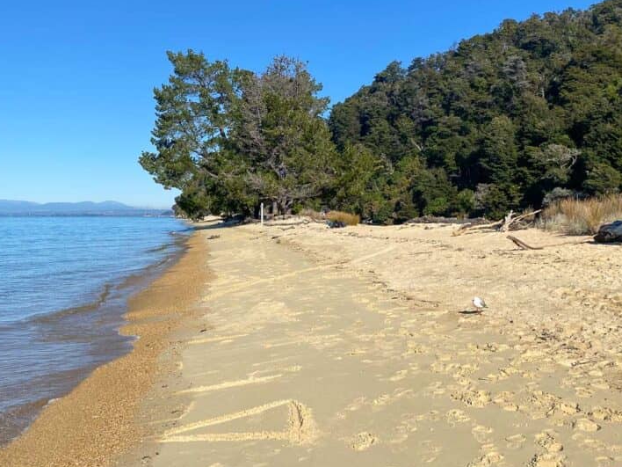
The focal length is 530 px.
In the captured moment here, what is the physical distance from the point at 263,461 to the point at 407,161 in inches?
2189

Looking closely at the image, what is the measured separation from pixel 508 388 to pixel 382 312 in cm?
315

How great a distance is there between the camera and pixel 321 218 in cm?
3733

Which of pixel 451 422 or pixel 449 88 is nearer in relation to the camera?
pixel 451 422

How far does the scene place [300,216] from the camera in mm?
38010

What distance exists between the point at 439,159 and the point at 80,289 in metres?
48.4

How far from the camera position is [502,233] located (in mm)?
14570

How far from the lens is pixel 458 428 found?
3.58 metres

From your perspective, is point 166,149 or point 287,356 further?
point 166,149

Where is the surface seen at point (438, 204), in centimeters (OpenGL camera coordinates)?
(1144, 263, -4717)

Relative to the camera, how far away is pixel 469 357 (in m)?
5.02

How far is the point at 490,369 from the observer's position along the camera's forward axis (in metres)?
4.65

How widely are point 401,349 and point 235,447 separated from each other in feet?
7.54

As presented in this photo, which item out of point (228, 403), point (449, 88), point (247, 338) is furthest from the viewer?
point (449, 88)

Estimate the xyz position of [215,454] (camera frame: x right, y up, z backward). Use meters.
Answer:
(-0.64, -1.48, -3.67)

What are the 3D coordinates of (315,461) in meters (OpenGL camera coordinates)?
(0.03, -1.41, -3.39)

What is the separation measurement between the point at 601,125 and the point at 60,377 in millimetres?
36666

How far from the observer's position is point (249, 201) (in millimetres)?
35777

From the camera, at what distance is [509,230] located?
49.8ft

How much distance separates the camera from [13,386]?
19.6 feet

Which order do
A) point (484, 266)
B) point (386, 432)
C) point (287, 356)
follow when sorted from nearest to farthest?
point (386, 432) < point (287, 356) < point (484, 266)

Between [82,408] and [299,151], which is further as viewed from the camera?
[299,151]

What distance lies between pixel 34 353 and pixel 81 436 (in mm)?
3583
